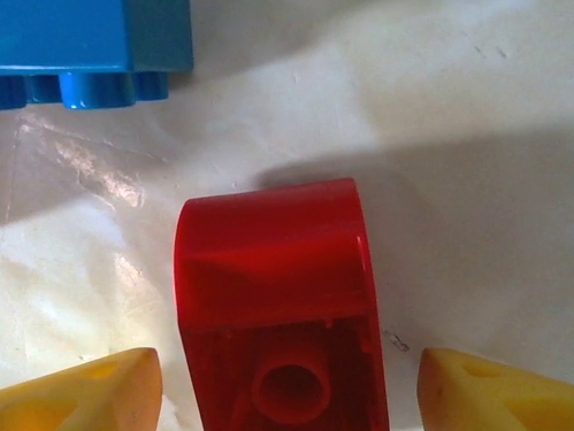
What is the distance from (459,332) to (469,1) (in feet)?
0.21

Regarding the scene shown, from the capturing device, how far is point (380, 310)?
9.6 cm

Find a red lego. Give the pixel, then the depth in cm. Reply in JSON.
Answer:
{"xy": [276, 310], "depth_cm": 7.4}

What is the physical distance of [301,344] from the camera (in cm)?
7.8

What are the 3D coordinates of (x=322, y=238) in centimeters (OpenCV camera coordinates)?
(0.6, 0.4, 7.2)

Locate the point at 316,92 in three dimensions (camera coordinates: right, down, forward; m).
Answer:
(0.005, -0.023, 0.082)

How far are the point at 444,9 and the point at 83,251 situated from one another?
84 millimetres

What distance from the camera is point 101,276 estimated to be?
0.10m

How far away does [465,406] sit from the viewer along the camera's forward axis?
7.3 cm

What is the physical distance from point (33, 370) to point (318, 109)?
8.6cm

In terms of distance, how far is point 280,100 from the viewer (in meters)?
0.08

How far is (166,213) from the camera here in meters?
0.09

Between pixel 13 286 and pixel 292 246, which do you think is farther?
pixel 13 286

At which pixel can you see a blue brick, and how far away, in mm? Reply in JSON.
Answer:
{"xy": [45, 1], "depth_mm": 51}

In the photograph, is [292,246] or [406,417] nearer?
[292,246]

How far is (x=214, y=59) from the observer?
81mm

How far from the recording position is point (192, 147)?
8.6 cm

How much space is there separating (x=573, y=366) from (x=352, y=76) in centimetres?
7.8
